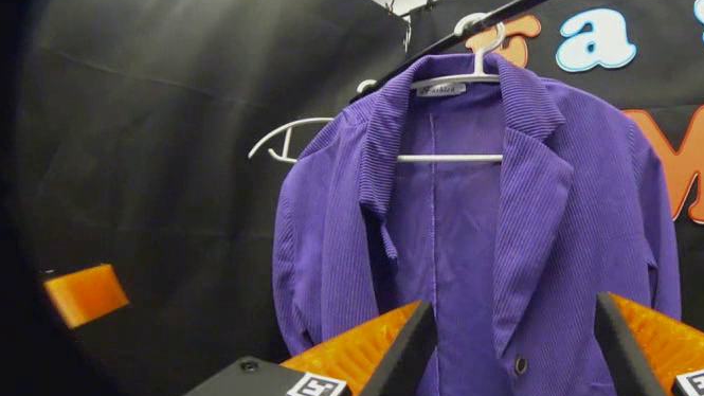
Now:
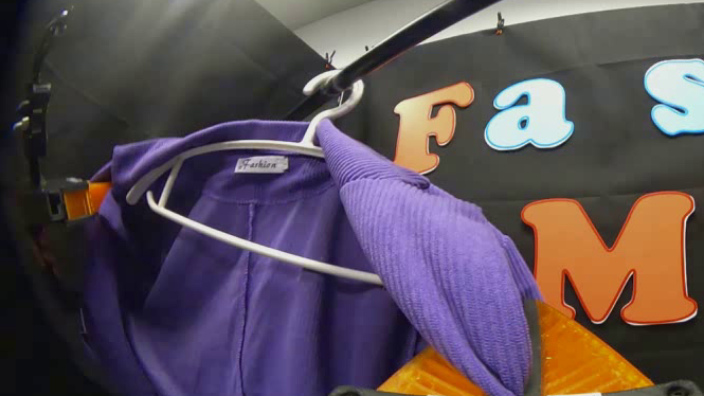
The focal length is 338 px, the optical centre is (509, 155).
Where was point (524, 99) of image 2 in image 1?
[588, 26]
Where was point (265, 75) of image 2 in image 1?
[336, 30]
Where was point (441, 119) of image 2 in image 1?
[514, 48]
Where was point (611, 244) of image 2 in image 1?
[677, 148]
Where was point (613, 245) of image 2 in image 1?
[679, 149]
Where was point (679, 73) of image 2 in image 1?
out of view
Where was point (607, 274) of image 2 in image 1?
[675, 175]
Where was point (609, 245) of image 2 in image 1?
[675, 149]
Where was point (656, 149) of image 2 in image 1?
out of view
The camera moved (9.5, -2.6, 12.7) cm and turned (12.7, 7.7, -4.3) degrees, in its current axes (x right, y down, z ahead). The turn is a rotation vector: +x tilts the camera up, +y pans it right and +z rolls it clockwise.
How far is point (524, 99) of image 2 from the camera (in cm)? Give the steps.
In image 1: (588, 26)
Lens distortion: too large to triangulate
Estimated depth ≈ 95.3 cm
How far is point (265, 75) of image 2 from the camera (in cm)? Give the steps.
In image 1: (336, 30)
Lens distortion: too large to triangulate
Estimated depth ≈ 90.0 cm
